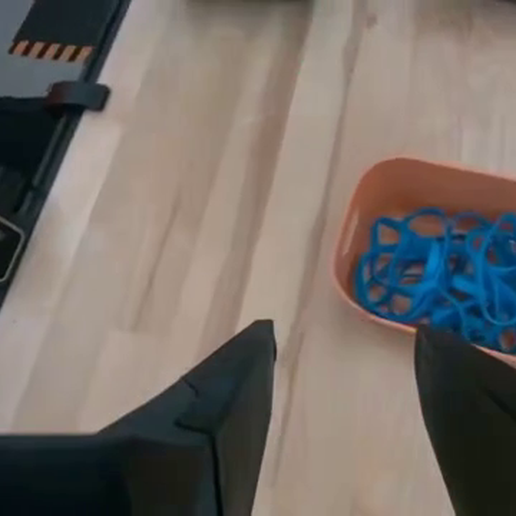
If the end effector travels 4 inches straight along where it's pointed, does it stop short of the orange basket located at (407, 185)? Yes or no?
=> Yes
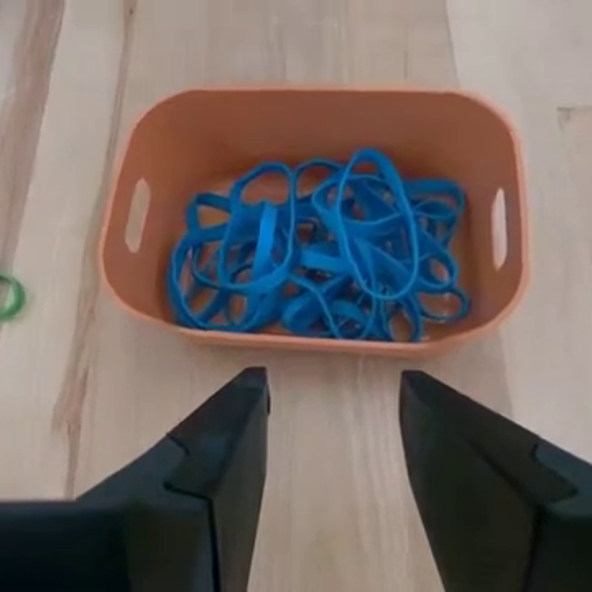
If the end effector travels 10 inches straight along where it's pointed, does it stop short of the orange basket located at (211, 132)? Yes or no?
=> No
